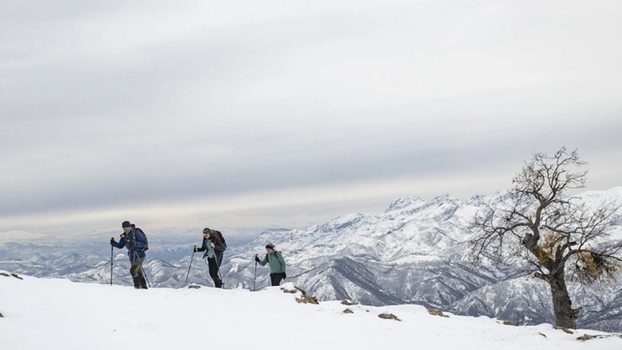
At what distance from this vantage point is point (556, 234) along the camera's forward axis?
2691cm

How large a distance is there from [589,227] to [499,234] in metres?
4.92

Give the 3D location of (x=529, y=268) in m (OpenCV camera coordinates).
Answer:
(15.44, 6.59, 31.45)

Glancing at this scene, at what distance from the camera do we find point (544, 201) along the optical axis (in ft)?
90.5

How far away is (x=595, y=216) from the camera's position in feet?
86.8

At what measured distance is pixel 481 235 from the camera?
29.6m

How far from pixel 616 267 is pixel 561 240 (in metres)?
3.33

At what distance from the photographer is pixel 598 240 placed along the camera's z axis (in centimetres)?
2982

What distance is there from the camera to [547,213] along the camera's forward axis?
27.7 meters

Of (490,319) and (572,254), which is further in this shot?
(572,254)

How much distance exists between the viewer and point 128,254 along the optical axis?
773 inches

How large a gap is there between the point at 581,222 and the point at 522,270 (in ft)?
14.5

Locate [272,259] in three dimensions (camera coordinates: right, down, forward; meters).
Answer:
(-2.19, 4.81, 25.04)

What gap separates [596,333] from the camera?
59.5 ft

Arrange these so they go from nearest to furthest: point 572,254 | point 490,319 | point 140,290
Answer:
point 140,290
point 490,319
point 572,254

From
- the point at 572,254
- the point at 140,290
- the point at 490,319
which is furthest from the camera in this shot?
the point at 572,254

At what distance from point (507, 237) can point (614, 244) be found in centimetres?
665

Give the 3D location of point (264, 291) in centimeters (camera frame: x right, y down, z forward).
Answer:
(-230, 573, 2176)

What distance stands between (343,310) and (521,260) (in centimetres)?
1425

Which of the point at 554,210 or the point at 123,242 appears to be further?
the point at 554,210

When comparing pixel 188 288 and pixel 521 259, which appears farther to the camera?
pixel 521 259

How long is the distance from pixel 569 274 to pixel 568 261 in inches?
57.3

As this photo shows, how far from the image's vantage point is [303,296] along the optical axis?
2196 cm
